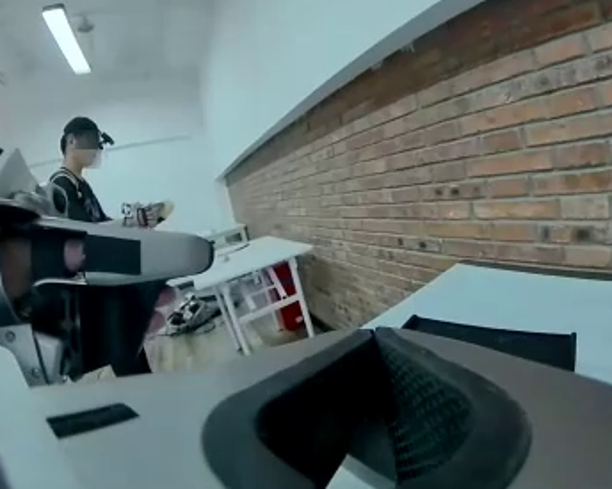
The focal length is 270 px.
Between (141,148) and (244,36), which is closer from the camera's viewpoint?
(244,36)

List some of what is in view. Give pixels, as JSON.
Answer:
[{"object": "open box", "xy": [497, 344]}]

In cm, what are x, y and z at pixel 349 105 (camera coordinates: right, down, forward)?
(15.2, -53.9, 95.3)

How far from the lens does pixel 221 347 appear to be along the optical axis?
212.9cm

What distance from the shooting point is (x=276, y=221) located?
2145mm

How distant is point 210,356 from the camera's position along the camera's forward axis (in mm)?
2050

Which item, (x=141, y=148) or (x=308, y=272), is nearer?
(x=308, y=272)

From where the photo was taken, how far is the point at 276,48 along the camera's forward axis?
42.62 inches

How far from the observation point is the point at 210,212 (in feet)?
12.546

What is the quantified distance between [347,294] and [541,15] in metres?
1.395

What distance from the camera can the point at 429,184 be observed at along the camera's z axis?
0.734 metres

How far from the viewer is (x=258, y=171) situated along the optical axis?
223.0 cm

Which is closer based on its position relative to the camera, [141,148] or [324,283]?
[324,283]

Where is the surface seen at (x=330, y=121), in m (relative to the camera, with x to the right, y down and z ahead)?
(0.089, -0.537, 1.108)

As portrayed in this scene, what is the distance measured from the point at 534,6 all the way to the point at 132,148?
4179mm

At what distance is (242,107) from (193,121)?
2.255 metres

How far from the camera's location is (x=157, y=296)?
17.9 centimetres

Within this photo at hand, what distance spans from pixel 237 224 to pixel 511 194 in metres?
3.187
